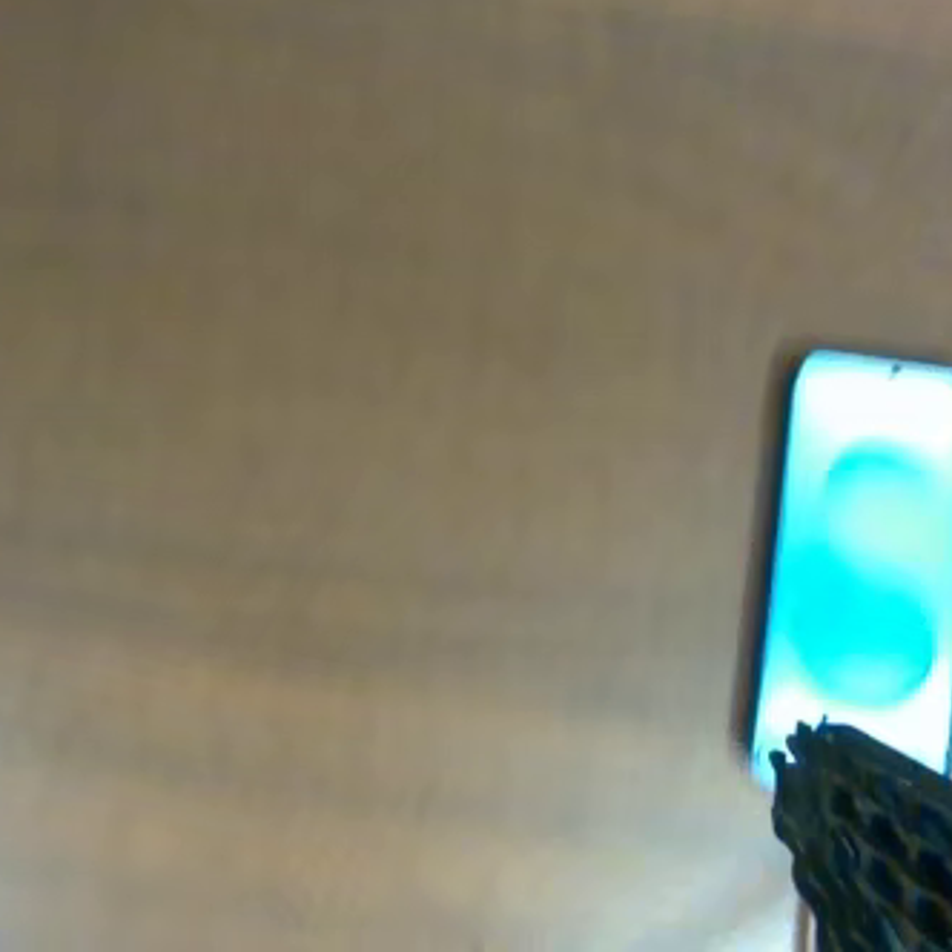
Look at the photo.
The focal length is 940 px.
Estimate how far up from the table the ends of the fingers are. Approximately 25.5 cm.
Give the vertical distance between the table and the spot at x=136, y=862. Approximately 0.0 cm.
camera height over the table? Approximately 35.2 cm.
